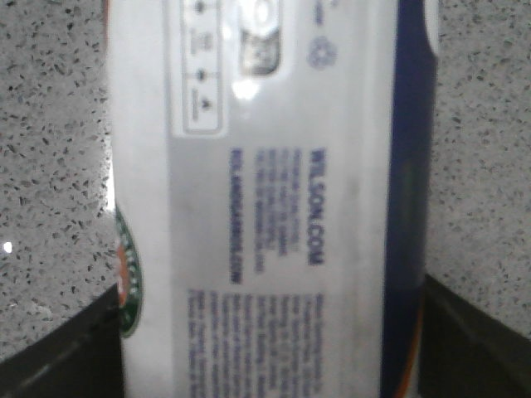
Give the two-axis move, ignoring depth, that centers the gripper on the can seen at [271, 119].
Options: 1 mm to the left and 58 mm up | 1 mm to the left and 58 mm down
1 mm to the left and 58 mm up

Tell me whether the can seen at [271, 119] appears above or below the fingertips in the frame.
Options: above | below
above

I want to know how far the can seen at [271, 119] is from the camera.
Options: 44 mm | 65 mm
65 mm

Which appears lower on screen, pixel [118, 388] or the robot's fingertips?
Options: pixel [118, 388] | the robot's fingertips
pixel [118, 388]

